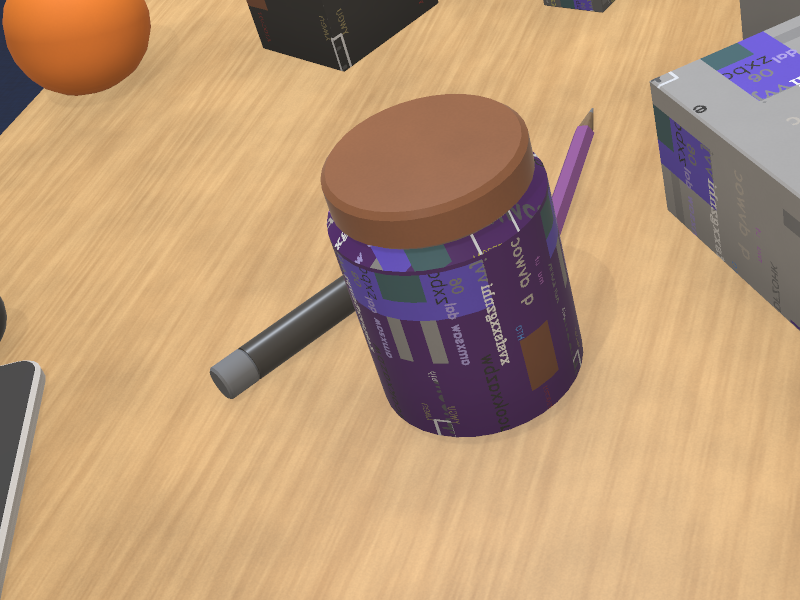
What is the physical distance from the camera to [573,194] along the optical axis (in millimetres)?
541

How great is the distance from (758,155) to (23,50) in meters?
0.434

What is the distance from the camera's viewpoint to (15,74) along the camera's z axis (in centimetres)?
249.4

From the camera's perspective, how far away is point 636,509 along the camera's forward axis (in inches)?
16.18

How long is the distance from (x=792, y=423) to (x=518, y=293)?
103 millimetres

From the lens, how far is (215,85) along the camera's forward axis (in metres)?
0.709

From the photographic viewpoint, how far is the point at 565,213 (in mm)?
531

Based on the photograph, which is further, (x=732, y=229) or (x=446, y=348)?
(x=732, y=229)

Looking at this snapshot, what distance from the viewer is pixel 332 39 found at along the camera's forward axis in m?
0.671

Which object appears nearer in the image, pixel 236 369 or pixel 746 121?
pixel 746 121

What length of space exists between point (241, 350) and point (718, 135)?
0.200 meters

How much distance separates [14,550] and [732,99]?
0.312 m

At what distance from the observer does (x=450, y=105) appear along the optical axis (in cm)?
43.0

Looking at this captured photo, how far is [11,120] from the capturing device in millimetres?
2343

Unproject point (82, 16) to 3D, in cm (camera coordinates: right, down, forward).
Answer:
(-17.3, -15.4, 68.6)

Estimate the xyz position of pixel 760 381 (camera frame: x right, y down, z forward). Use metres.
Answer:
(0.126, 0.028, 0.440)

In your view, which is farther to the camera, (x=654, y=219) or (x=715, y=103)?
(x=654, y=219)
